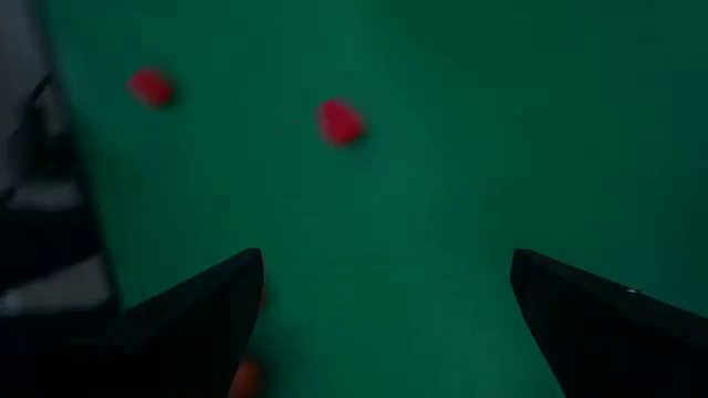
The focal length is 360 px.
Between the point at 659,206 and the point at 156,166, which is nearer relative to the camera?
the point at 659,206

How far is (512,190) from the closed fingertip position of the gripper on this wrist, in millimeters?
169

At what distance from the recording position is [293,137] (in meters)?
0.300

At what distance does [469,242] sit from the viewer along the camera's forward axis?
0.835 feet

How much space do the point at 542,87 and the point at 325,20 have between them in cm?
17.4

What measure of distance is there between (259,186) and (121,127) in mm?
177

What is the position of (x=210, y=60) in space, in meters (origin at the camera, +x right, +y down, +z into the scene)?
(-0.135, -0.130, 0.329)

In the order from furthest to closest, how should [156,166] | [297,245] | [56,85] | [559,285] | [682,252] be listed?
[56,85] → [156,166] → [297,245] → [682,252] → [559,285]

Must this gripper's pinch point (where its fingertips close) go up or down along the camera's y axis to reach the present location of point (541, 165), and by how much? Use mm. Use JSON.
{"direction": "up", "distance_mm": 43}

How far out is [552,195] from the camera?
0.238m

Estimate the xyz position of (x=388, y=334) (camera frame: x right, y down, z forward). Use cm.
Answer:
(2.4, 10.1, 27.3)

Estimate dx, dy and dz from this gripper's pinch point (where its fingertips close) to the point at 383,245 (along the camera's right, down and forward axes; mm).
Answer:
(10, 16, 166)

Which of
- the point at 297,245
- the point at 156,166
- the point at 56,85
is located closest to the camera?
the point at 297,245

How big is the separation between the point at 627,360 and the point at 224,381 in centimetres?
8.3

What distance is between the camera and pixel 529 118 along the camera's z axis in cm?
24.3

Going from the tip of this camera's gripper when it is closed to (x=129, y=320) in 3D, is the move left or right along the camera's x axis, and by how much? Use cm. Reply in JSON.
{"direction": "left", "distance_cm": 5.1}

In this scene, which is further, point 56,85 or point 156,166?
point 56,85

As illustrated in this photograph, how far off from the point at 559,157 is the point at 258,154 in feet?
0.762

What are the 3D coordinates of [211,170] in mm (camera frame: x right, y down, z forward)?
(-132, -28, 327)

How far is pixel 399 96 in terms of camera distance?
0.892ft

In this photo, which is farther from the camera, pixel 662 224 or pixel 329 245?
pixel 329 245

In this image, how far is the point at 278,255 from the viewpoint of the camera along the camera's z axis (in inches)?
11.96

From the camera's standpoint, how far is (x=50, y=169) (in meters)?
0.346

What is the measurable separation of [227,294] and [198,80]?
309 mm

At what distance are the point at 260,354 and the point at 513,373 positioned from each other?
0.202 meters

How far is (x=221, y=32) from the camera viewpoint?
1.067 feet

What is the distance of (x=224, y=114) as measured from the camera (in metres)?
0.323
